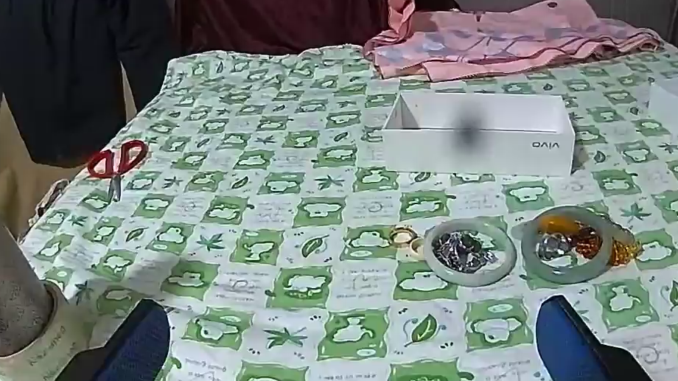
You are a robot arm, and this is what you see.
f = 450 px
what length is the white box near 506,134
(Unit: centimetres) A rough figure will do. Use a full sentence.
The length of the white box near 506,134 is about 18 centimeters.

Nearer to camera: the pink garment, or the white box near 506,134? Use a full sentence.
Between the pink garment and the white box near 506,134, the one more in the foreground is the white box.

Report the point-to-point distance between the pink garment near 436,51 and the white box near 506,134. (Unit: centimetres) A rough figure will do. Use a full sentence.
The distance from the pink garment near 436,51 to the white box near 506,134 is 36 centimeters.

